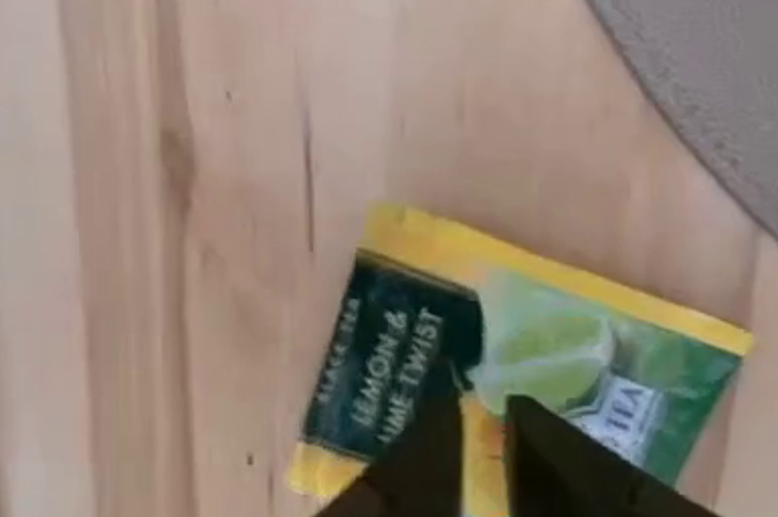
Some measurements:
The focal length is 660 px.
Prompt: Would you say the end effector should go up or down, in its camera view, to point directly at the lemon tea packet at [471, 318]?
Response: Up

Prompt: Compute the depth of the lemon tea packet in camera coordinates.
Response: 12.9 cm

Prompt: Exercise: find the lateral displacement from the fingertips to the lemon tea packet.
Response: 0.1 cm to the left

